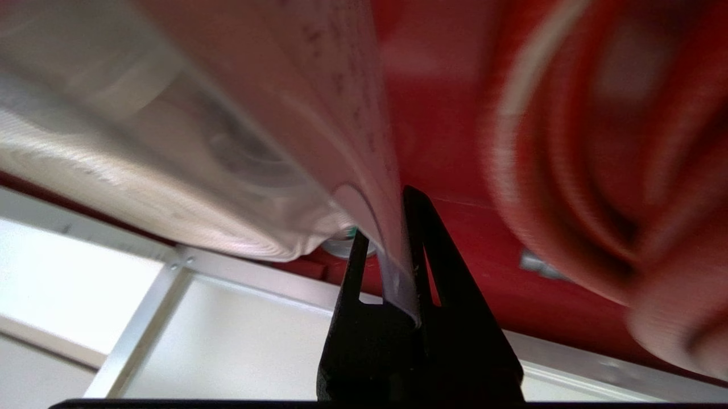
[INFO] viewer distance to the spot at pixel 66,360 (cm): 49.4
[INFO] camera depth of the spot at pixel 660,318 (cm): 12.2
[INFO] depth reading for the spot at pixel 542,114 (cm): 11.4
[INFO] the spot at pixel 90,205 depth (cm): 34.5
[INFO] the spot at pixel 288,377 vs the spot at pixel 511,156 closest: spot at pixel 511,156
[INFO] d(the spot at pixel 90,205, the spot at pixel 660,318) (cm): 42.1
